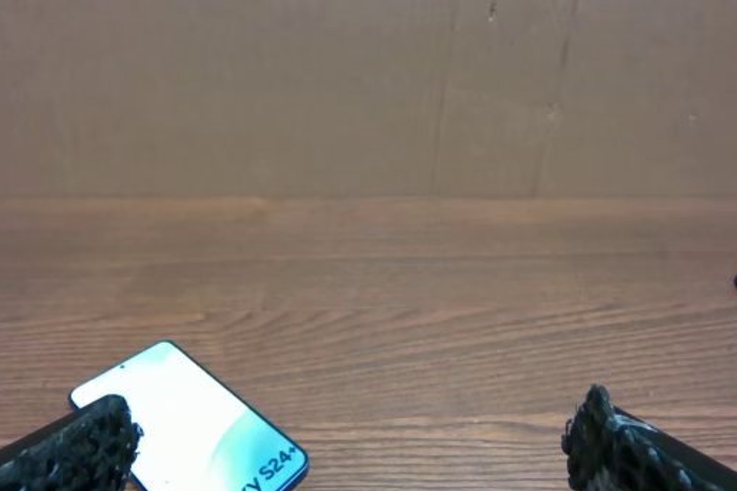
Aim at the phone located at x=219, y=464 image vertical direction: down
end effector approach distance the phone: 4 inches
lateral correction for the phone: 3 inches left
